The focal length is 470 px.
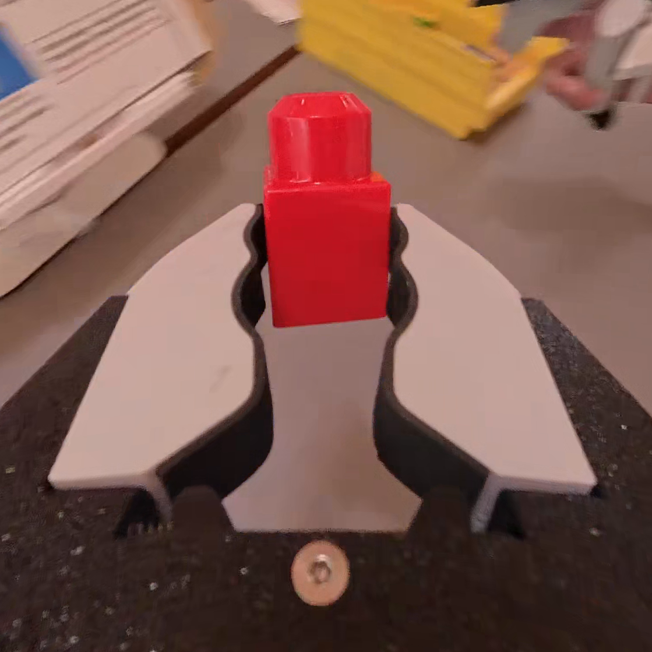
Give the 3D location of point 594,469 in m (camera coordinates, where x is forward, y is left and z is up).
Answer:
(0.067, -0.036, -0.018)

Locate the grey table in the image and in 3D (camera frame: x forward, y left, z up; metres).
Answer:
(552,207), at (0.485, -0.240, 0.134)

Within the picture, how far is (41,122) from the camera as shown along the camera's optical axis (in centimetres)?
28.5

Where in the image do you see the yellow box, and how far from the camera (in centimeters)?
(400, 38), 47.4 centimeters

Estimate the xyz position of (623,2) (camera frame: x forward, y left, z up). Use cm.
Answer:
(26.8, -18.9, 20.8)

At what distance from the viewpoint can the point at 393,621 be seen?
0.167 feet

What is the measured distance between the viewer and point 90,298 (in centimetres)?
37.0

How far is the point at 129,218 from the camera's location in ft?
1.35

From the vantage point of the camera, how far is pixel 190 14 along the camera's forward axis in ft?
1.18

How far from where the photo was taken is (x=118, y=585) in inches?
2.09

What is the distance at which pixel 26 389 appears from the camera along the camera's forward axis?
0.248ft

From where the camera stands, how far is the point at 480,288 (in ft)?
0.31

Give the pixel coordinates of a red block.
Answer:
(324, 219)
